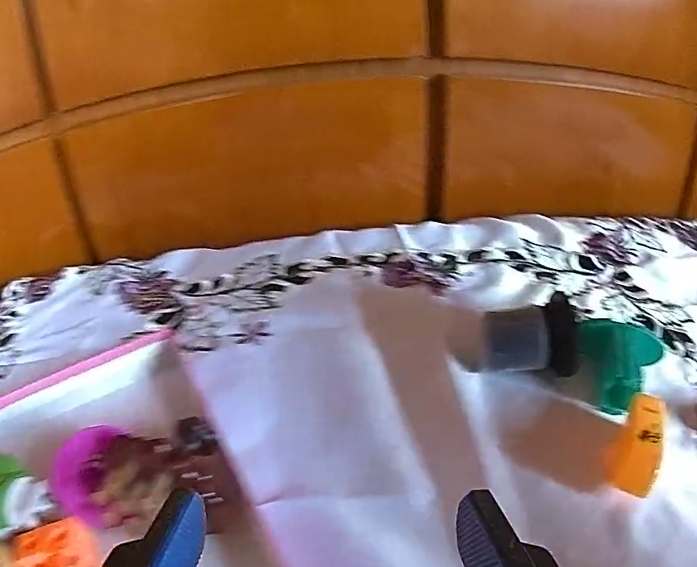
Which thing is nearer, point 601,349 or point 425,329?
point 601,349

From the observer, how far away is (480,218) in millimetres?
499

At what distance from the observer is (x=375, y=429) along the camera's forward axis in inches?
10.77

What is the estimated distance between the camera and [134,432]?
0.268 metres

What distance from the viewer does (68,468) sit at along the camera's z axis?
0.669 ft

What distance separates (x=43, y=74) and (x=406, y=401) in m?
0.435

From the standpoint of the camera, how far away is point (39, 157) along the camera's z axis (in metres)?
0.422

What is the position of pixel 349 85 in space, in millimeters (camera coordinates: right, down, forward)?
(2, -192, 452)

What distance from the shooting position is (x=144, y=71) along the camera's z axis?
1.327 feet

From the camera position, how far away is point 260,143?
1.531 feet

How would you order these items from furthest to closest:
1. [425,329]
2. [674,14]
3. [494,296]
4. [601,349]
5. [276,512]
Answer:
[674,14] → [494,296] → [425,329] → [601,349] → [276,512]

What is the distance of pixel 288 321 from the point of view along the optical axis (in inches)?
14.09

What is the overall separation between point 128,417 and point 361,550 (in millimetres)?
167

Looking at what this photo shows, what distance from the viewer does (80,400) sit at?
0.945ft

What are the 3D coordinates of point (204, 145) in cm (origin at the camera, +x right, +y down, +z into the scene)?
(-13.7, -13.7, 45.7)

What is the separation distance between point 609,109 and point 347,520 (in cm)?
52.1

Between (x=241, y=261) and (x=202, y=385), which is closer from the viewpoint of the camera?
(x=202, y=385)

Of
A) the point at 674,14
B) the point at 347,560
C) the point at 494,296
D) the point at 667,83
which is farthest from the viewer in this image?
the point at 667,83

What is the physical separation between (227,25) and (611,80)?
1.348 ft

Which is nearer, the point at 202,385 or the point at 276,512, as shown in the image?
the point at 276,512

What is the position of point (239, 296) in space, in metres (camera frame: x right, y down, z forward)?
(-0.086, 0.010, 0.387)

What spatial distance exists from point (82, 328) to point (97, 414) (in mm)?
108

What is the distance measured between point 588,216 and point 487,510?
564mm
